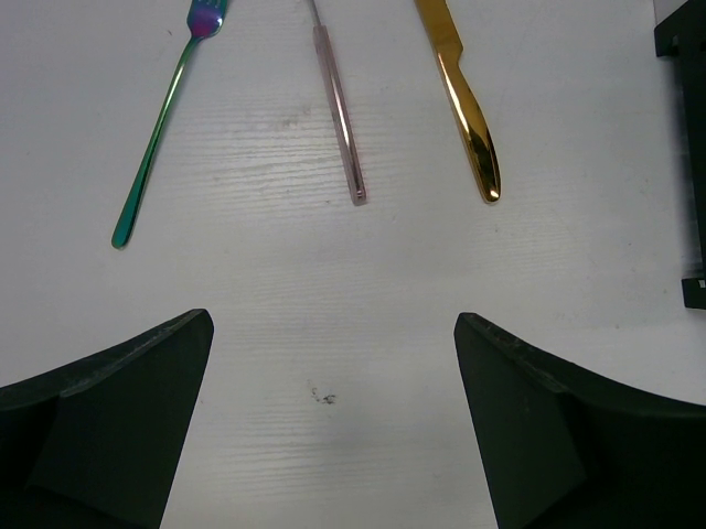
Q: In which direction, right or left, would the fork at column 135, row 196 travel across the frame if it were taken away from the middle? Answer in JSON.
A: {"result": "left"}
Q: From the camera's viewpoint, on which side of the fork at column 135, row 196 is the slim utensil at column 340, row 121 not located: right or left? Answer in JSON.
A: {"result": "left"}
